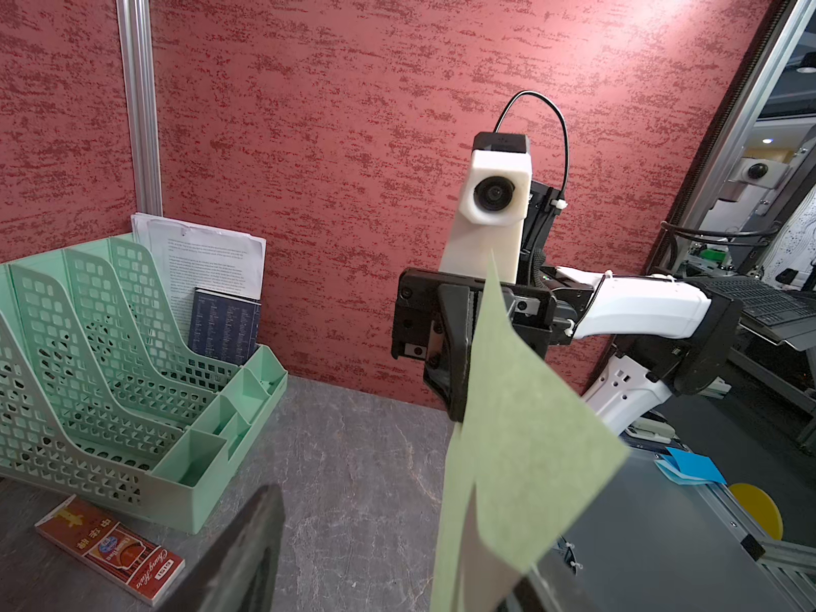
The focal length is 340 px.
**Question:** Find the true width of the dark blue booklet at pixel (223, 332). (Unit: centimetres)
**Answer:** My estimate is 13.4 centimetres.

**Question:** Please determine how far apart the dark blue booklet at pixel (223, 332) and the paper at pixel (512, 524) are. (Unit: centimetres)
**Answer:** They're about 71.2 centimetres apart.

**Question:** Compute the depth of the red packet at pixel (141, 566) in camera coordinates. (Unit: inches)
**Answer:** It's about 16.6 inches away.

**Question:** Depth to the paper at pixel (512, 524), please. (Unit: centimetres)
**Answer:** Somewhere near 6.4 centimetres.

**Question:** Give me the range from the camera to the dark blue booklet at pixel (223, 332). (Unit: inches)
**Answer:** About 27.2 inches from the camera.

